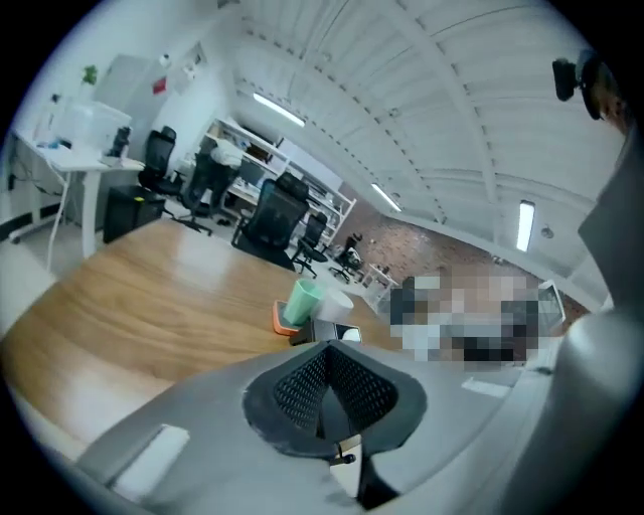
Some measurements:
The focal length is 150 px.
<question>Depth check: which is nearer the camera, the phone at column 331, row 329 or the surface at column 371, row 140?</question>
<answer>the phone at column 331, row 329</answer>
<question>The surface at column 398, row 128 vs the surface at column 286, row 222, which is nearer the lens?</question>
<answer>the surface at column 286, row 222</answer>
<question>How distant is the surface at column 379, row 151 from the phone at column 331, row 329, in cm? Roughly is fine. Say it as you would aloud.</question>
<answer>three hundred thirty-eight centimetres</answer>
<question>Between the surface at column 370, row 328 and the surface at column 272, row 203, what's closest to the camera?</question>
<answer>the surface at column 370, row 328</answer>
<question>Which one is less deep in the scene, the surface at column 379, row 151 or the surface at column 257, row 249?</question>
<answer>the surface at column 257, row 249</answer>
